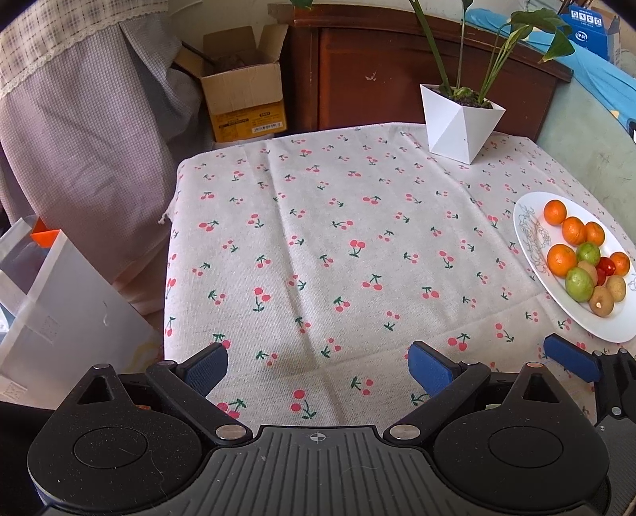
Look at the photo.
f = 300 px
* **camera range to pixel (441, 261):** 230 mm
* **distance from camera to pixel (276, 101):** 412 mm
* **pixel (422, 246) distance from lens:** 239 mm
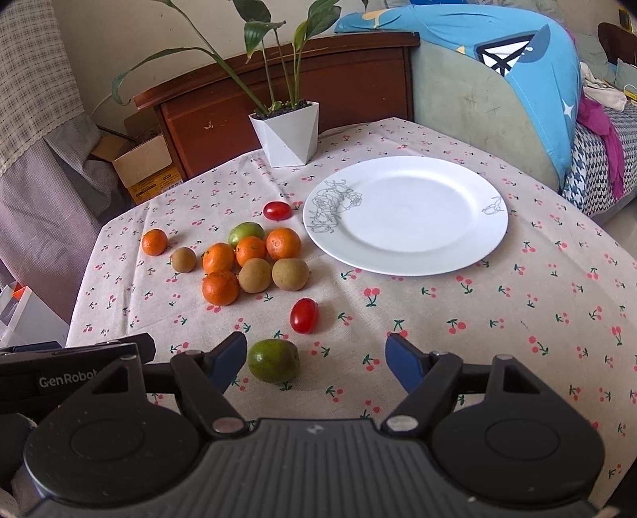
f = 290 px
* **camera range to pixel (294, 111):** 368 mm
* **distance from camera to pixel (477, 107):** 366 mm
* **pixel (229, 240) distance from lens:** 281 mm
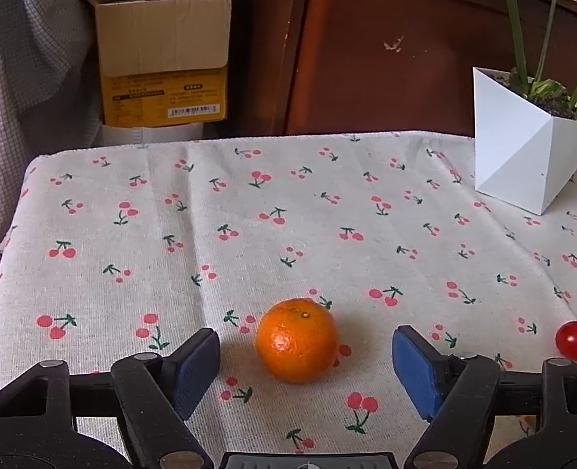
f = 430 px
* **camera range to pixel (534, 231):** 272 mm
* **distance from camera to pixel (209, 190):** 245 mm
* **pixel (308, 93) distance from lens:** 294 mm
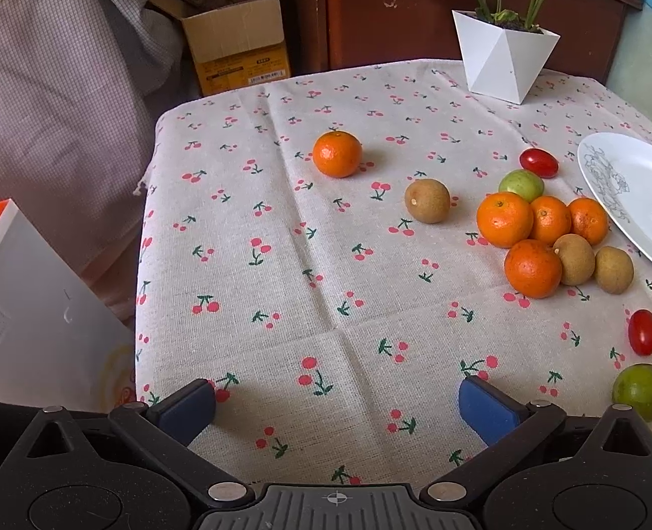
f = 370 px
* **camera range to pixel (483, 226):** 195 mm
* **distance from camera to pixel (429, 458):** 129 mm
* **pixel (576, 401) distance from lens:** 138 mm
